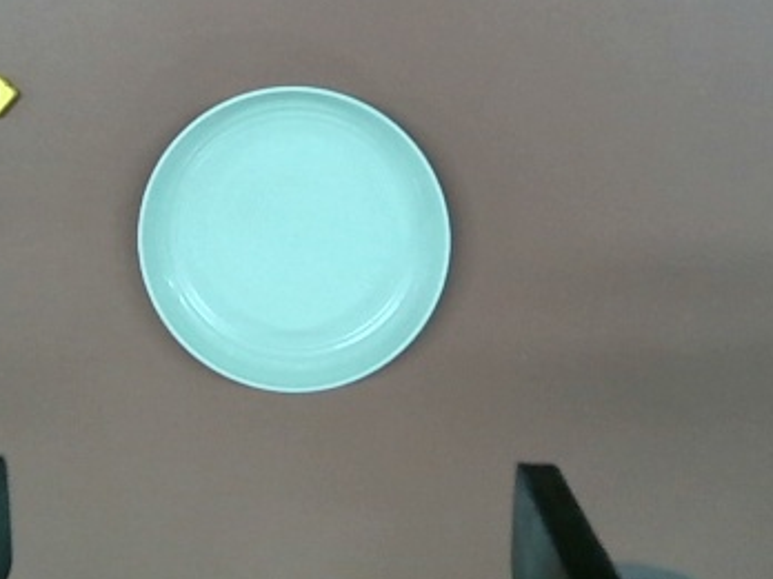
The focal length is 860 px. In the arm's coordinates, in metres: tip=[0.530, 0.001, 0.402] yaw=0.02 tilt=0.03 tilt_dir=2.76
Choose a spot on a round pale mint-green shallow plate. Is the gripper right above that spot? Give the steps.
Round pale mint-green shallow plate: at (292, 227)
Where the gripper would land: (321, 197)
Error right in the image ≈ -0.019 m
Error up in the image ≈ -0.020 m
Image right, in the arm's axes = (cos(yaw), sin(yaw)) = (cos(0.02), sin(0.02)) = (1.000, 0.020)
Image up, in the arm's axes = (-sin(yaw), cos(yaw)) = (-0.020, 1.000)
Move = error right × image right + error up × image up = -0.019 × (1.000, 0.020) + (-0.020) × (-0.020, 1.000) = (-0.019, -0.020) m
New position = tip + move = (0.530, 0.001) + (-0.019, -0.020) = (0.511, -0.019) m
Length of the move = √((-0.019)² + (-0.020)²) = 0.028 m
Lined up (within 0.02 m)? 0.028 ≥ 0.02, so no
